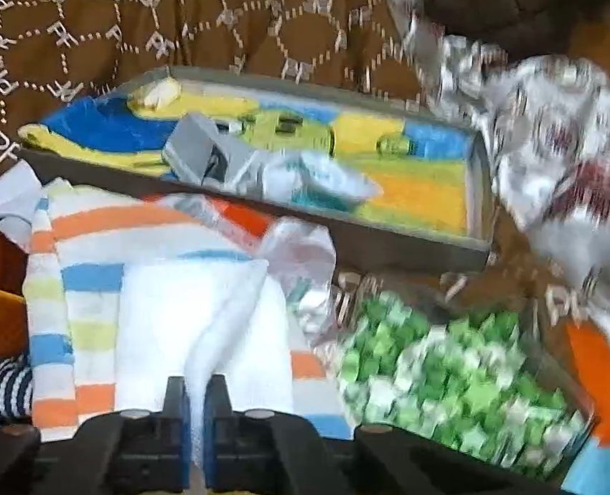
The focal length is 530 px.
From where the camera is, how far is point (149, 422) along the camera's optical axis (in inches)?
4.02

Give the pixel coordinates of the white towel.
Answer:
(200, 324)

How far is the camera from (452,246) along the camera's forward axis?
0.38 meters

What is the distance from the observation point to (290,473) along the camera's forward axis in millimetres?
79

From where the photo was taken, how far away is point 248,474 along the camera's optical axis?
3.78 inches

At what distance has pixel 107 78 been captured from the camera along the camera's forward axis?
61.0cm

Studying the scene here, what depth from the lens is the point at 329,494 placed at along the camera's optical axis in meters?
0.07

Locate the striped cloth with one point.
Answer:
(72,303)

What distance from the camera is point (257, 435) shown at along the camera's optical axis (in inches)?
4.08

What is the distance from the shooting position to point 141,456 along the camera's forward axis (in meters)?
0.09

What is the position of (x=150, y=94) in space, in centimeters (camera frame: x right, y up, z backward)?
(-18.1, 18.8, -61.3)
